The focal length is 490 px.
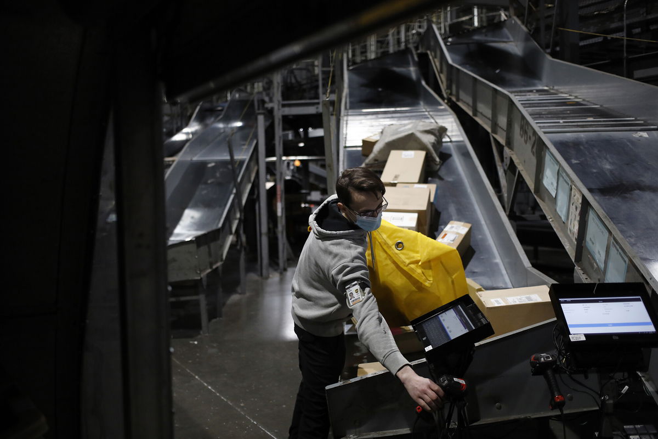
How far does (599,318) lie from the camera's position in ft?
7.77

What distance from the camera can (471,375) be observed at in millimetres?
2670

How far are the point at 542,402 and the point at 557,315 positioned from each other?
662mm

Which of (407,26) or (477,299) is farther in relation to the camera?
(407,26)

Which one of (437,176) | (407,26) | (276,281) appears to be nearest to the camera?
(437,176)

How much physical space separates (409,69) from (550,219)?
10197mm

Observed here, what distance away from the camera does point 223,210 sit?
28.7ft

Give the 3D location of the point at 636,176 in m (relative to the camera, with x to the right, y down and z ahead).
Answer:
(2.70, -0.38, 4.31)

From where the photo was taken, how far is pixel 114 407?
6.17 ft

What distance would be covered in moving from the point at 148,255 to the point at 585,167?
14.3 ft

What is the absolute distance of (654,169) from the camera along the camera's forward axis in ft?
14.5

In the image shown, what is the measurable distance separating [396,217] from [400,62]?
11145 mm

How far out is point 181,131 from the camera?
501 inches

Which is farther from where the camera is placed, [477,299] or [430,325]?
[477,299]

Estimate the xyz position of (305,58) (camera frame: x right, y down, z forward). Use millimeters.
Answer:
(-45, -311, 949)

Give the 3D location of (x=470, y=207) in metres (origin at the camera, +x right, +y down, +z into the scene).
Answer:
(1.66, -0.14, 5.76)

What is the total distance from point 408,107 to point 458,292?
789cm

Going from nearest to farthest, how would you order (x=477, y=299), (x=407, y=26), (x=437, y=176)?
(x=477, y=299), (x=437, y=176), (x=407, y=26)

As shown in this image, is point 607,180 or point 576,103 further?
point 576,103

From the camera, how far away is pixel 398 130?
260 inches

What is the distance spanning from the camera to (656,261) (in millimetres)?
3078

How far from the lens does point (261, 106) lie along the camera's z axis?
9445mm

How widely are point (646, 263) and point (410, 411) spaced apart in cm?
176
